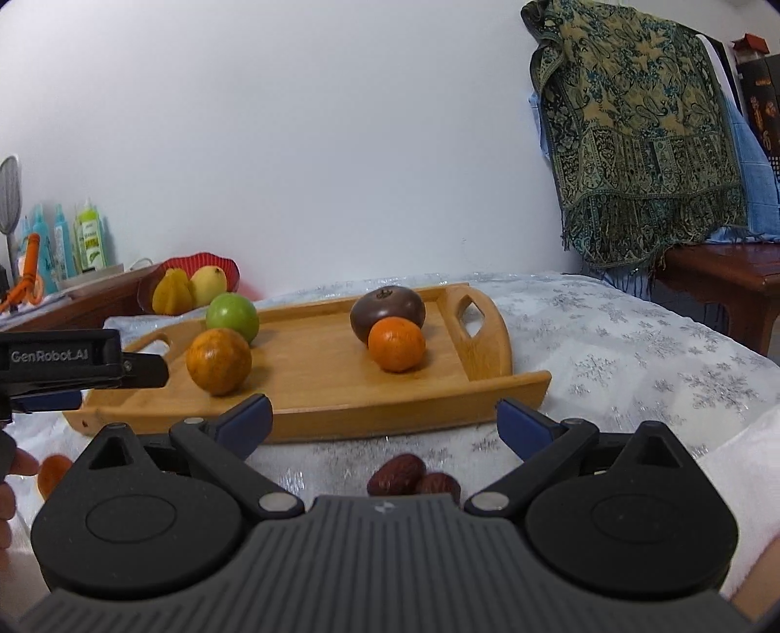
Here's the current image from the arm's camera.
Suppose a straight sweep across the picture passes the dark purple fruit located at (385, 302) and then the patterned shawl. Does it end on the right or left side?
Right

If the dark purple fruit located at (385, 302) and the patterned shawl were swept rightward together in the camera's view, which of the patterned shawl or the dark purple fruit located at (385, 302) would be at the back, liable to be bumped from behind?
The dark purple fruit

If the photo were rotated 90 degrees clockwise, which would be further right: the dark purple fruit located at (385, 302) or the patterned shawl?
The patterned shawl

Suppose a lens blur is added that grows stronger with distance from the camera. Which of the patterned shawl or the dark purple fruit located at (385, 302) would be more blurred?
The patterned shawl

